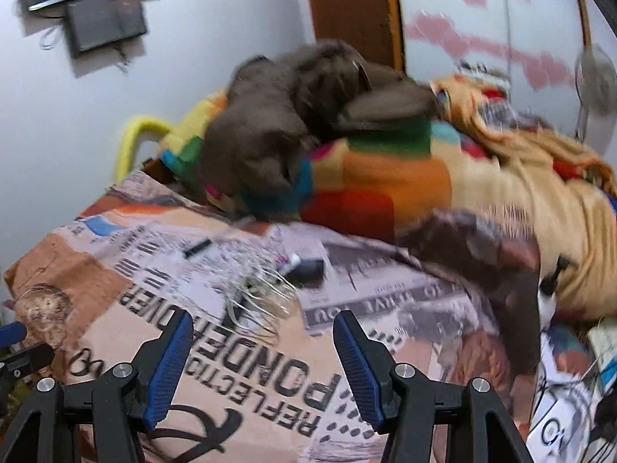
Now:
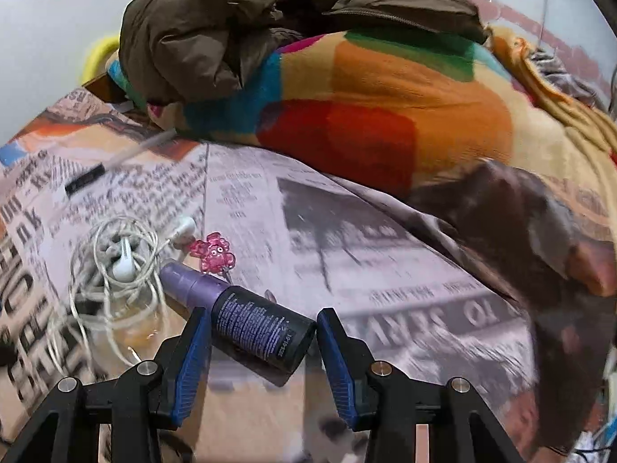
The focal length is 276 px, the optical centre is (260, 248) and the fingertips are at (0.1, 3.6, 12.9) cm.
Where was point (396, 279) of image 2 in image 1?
[387, 281]
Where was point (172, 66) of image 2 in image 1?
[251, 177]
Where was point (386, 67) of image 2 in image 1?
[373, 163]
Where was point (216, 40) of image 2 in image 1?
[275, 160]
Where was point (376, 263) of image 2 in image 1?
[376, 276]
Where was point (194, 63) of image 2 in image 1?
[265, 176]
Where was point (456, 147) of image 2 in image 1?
[417, 206]
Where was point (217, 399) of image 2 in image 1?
[315, 340]
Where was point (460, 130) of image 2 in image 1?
[419, 195]
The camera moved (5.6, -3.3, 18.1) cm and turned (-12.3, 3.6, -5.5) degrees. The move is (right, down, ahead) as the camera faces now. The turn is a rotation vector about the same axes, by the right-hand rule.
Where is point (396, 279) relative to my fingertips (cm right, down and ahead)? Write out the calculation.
In image 1: (387, 281)
Lens distortion: too large to triangulate
Depth by eye ~ 14.8 cm
Right of the camera ~ 8.1 cm
Down from the camera ~ 1.8 cm
Offset = (right, down, depth) - fingertips = (8.1, 1.8, 14.8) - (0.1, 3.6, 12.9) = (8.0, -1.8, 1.9) cm
Would closing now pinch that exact spot? no
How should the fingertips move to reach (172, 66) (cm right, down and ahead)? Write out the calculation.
In image 1: (251, 177)
Lens distortion: too large to triangulate
Depth by eye ~ 19.8 cm
Right of the camera ~ -7.9 cm
Down from the camera ~ -16.3 cm
Offset = (right, down, depth) - fingertips = (-7.9, -16.3, 19.8) - (0.1, 3.6, 12.9) = (-8.0, -19.9, 6.9) cm
Would closing now pinch that exact spot? no
